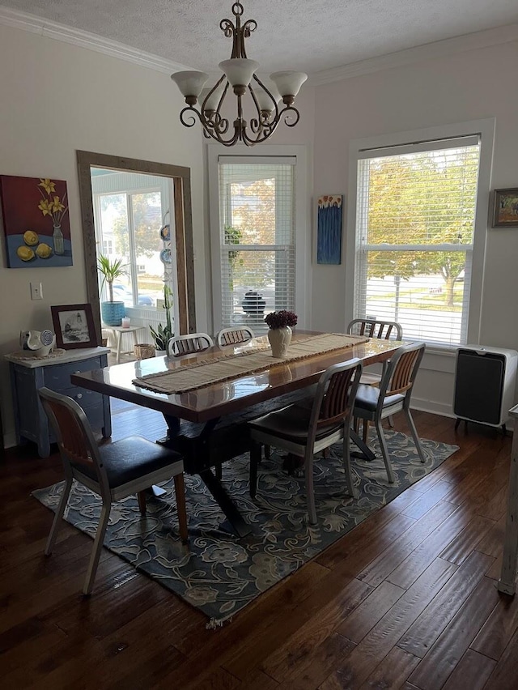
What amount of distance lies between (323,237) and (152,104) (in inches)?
75.3

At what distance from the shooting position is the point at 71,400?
2.11m

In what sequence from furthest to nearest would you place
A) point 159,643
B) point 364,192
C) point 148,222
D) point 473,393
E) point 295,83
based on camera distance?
point 148,222 > point 364,192 > point 473,393 > point 295,83 > point 159,643

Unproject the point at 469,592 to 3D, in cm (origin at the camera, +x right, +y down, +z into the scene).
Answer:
(88, 103, 217)

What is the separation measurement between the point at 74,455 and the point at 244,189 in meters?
3.42

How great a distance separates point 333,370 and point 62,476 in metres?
1.91

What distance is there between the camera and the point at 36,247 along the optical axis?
3715 mm

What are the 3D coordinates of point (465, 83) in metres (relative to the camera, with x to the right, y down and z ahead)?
(1.59, -2.00, 3.98)

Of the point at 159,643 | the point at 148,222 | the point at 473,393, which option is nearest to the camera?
the point at 159,643

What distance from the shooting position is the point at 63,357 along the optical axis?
360 cm

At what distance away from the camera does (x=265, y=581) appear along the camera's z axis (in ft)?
7.34

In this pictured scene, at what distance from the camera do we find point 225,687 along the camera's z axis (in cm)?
172

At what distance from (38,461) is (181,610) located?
189cm

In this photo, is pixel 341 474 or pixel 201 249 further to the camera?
pixel 201 249

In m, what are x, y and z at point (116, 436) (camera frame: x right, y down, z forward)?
(-1.08, 0.69, 3.96)

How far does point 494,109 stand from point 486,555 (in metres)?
3.18

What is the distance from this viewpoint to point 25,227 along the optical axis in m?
3.64

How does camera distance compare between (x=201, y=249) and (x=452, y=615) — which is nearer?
(x=452, y=615)

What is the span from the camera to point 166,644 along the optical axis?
190cm

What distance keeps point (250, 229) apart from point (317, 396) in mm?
2889

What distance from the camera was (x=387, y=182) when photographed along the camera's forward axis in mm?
4562

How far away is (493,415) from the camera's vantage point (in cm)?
382
